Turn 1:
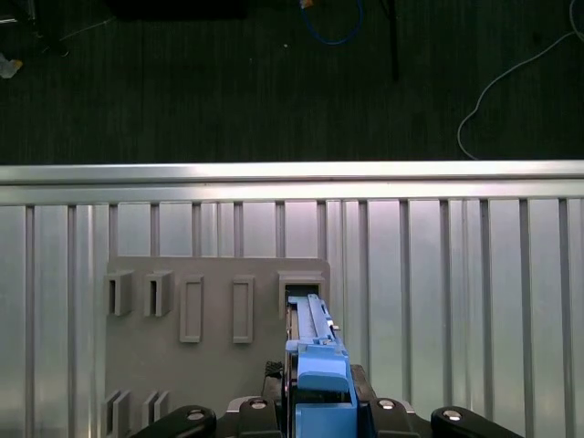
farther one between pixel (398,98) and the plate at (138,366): pixel (398,98)
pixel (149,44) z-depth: 1.180 m
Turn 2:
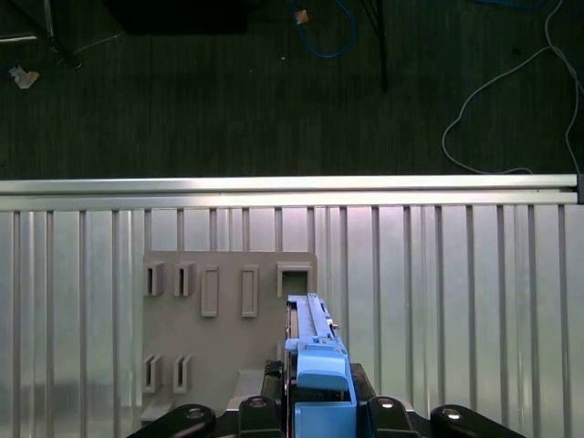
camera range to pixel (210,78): 1.278 m
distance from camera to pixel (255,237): 0.440 m
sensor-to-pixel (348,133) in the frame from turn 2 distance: 1.282 m
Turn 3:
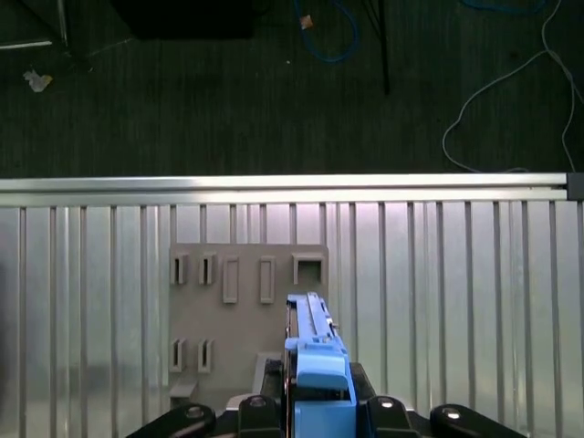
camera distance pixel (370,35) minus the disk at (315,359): 1.207 m
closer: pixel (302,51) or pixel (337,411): pixel (337,411)
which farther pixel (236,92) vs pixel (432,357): pixel (236,92)
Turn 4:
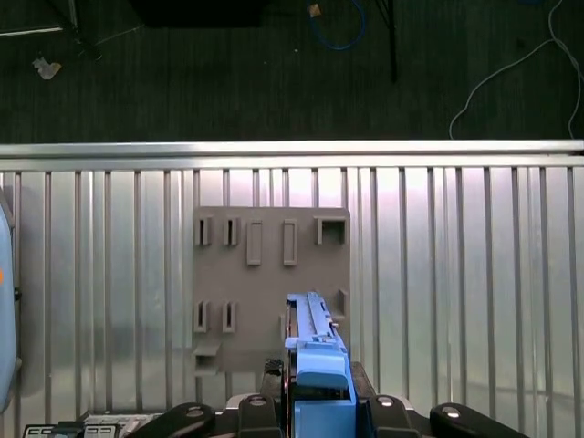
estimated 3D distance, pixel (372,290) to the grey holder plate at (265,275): 0.146 m
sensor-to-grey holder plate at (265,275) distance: 0.474 m
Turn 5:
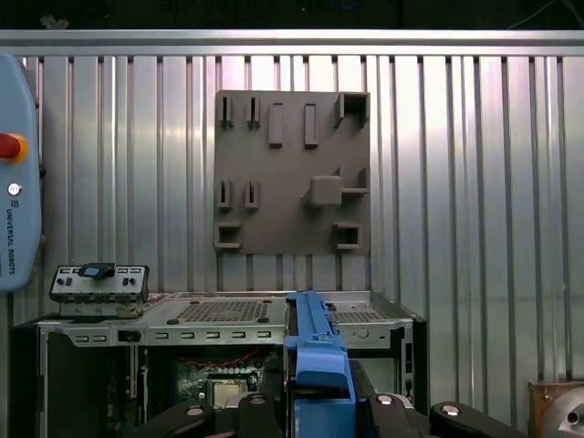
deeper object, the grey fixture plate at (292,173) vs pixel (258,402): the grey fixture plate at (292,173)
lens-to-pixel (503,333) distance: 0.494 m
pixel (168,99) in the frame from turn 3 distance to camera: 1.315 m
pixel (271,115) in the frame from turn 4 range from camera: 1.325 m
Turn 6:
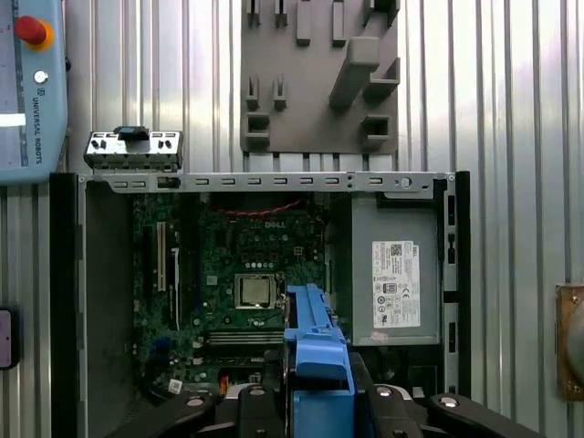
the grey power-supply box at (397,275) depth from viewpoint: 0.323 m
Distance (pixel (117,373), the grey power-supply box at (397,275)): 0.336 m
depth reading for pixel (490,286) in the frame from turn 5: 0.494 m
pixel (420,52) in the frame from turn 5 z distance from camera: 0.496 m
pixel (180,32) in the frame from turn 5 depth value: 0.485 m
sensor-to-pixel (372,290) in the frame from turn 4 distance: 0.489 m
